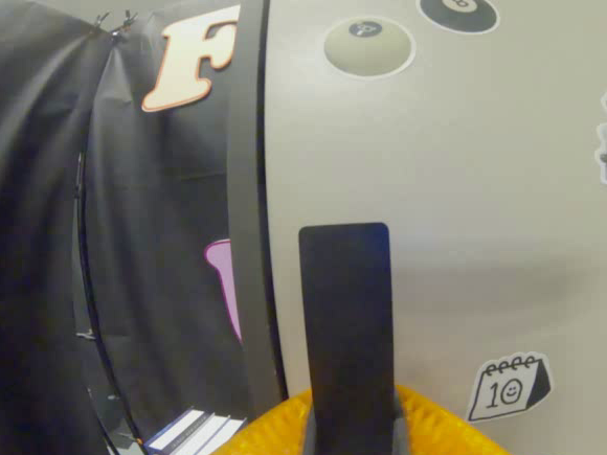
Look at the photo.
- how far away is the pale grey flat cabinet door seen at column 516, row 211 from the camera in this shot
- 12 centimetres.
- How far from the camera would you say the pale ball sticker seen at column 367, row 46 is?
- 14 centimetres.
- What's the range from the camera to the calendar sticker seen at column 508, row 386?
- 12 centimetres.
